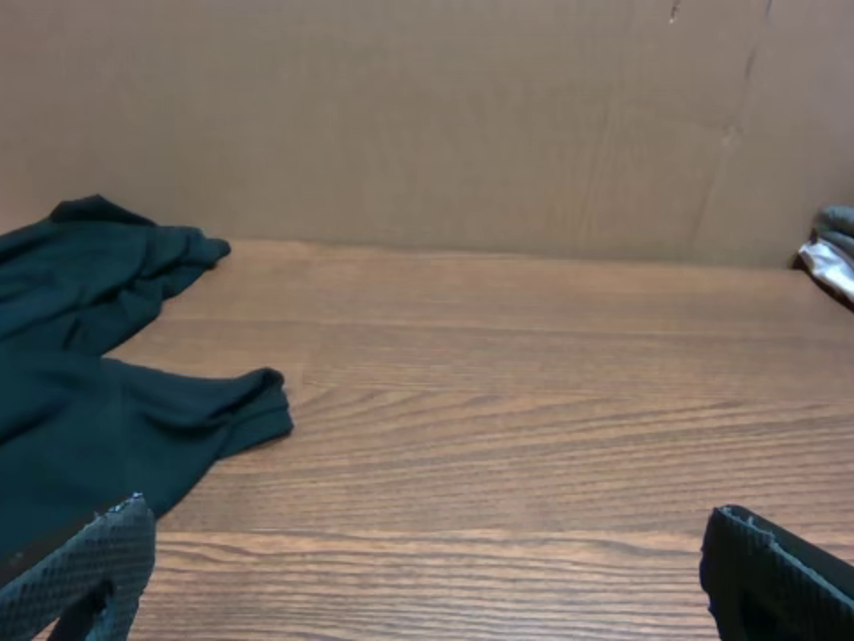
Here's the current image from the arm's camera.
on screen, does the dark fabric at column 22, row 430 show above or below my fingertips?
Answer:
above
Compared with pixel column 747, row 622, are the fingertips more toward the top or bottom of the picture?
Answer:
top
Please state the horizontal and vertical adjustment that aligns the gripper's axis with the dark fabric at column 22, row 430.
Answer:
left: 22.6 cm, down: 12.0 cm
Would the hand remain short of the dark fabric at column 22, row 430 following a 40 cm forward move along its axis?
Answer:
no
